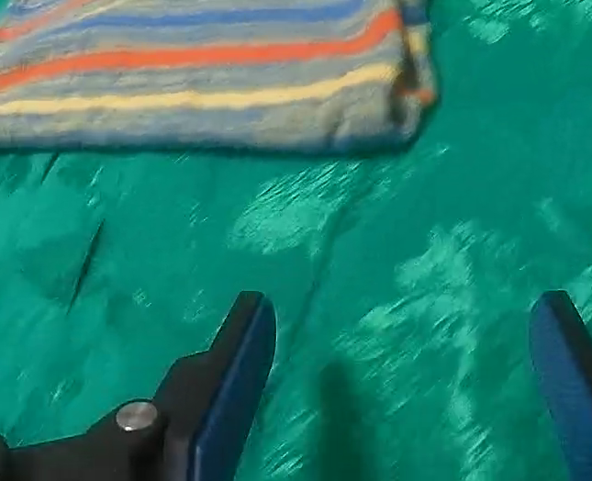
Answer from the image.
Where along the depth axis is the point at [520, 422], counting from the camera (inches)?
Roughly 5.4 inches from the viewpoint.
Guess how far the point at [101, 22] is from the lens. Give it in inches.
Roughly 13.5 inches.
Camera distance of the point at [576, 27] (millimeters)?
It's roughly 187 millimeters from the lens.
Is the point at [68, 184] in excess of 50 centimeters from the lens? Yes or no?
No
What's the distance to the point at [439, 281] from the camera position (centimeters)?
The point at [439, 281] sits about 16.7 centimeters away.
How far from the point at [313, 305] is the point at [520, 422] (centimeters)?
Best guess: 7.5 centimeters.
